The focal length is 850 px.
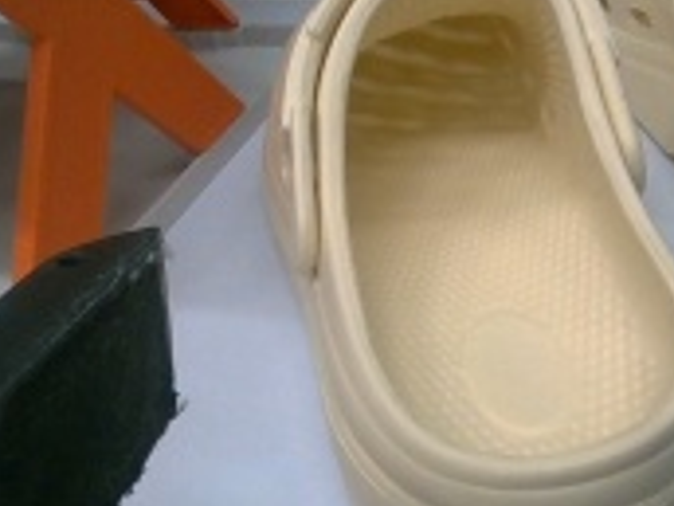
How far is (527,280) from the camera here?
0.22 meters

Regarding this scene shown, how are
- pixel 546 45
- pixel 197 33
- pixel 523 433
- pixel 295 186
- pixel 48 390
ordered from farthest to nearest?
pixel 197 33
pixel 546 45
pixel 295 186
pixel 523 433
pixel 48 390

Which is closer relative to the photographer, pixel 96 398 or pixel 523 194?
pixel 96 398

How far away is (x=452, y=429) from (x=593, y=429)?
0.098 ft

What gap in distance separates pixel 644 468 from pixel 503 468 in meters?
0.03

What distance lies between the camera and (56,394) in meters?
0.07

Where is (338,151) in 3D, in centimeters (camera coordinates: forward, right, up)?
(21.2, 0.1, 2.5)

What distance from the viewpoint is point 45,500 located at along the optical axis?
0.07 m

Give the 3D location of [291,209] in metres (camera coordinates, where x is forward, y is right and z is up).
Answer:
(0.223, -0.011, 0.011)

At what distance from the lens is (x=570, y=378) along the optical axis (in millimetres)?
188

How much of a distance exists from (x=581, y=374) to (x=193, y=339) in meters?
0.13

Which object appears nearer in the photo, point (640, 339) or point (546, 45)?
point (640, 339)

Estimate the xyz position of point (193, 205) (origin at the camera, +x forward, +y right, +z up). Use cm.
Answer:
(33.7, -5.4, 1.8)

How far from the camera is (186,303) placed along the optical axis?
290 mm

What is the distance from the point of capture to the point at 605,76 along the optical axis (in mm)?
211

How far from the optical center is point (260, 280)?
11.48 inches

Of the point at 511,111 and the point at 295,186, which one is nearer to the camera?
the point at 295,186

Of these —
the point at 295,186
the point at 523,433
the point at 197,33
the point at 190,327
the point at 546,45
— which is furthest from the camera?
the point at 197,33

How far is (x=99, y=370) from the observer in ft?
0.27

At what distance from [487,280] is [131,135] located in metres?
0.22

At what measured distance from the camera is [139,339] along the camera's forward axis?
0.09 metres

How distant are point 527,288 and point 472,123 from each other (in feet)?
0.34

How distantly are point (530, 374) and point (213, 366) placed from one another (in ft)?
0.35
